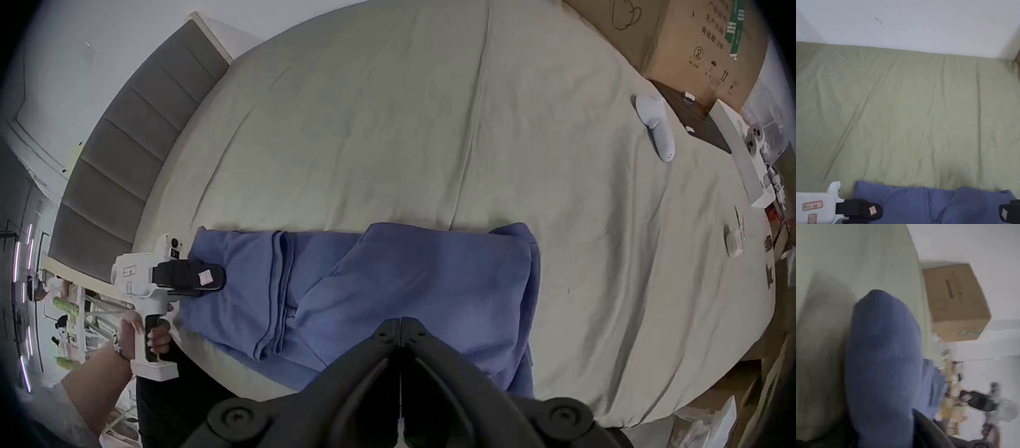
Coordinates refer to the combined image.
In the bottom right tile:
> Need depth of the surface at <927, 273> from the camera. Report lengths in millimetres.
Approx. 1130 millimetres.
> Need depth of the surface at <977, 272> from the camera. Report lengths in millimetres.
Approx. 1136 millimetres.
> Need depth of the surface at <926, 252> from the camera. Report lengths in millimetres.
Approx. 954 millimetres.
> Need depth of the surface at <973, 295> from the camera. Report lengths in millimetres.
Approx. 938 millimetres.
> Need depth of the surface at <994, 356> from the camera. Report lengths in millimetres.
Approx. 2902 millimetres.
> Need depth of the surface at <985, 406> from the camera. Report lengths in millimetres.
Approx. 271 millimetres.
